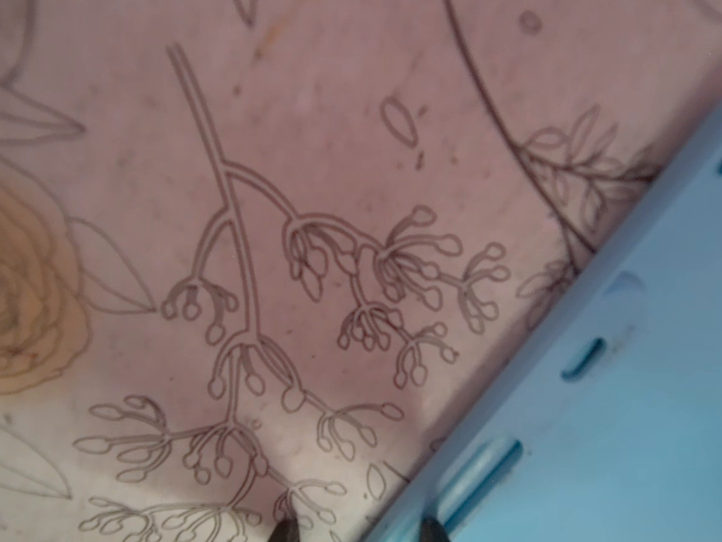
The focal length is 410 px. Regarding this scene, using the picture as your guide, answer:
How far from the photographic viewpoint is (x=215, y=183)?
2.30 inches

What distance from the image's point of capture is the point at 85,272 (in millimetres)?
61

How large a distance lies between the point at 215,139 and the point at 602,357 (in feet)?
0.247

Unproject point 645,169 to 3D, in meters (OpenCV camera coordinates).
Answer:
(0.044, -0.015, 0.064)

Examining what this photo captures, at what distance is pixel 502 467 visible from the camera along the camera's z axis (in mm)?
86

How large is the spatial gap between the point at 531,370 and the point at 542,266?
0.063 ft

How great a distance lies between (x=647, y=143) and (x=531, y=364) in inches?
1.51

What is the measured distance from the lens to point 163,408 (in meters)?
0.073

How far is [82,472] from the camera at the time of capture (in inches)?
3.03

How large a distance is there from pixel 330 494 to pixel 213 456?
0.086 feet

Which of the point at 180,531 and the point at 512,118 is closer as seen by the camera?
the point at 512,118

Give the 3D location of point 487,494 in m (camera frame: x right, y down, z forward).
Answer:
(0.028, 0.047, 0.089)

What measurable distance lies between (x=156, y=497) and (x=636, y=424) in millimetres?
101

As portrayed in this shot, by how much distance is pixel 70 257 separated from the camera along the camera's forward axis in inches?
2.37

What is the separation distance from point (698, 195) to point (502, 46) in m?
0.041

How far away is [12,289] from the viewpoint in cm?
6.1

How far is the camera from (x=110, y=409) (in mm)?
72

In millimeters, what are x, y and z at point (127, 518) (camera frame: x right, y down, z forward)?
(-48, 48, 84)

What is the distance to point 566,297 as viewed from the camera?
72 mm

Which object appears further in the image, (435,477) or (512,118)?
(435,477)

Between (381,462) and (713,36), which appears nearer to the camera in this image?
(713,36)
